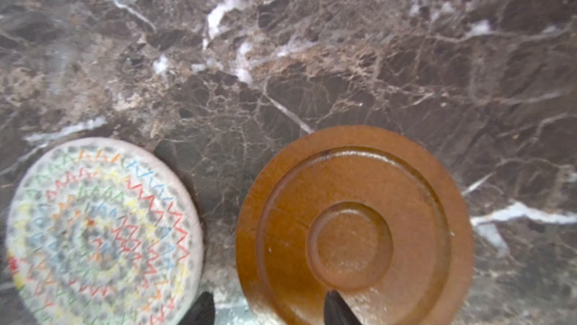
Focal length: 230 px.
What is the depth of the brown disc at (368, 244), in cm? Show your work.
Real span ≈ 10.8 cm
Edge pixels: (236, 253), (471, 238)
Apparent span = sqrt((471 - 236)^2 + (253 - 238)^2) = 235 px
Distance = focal length * real span / apparent span = 230 * 10.8 / 235 = 10.6 cm
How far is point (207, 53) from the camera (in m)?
0.117
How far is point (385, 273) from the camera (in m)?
0.106
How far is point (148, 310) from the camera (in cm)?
11.6
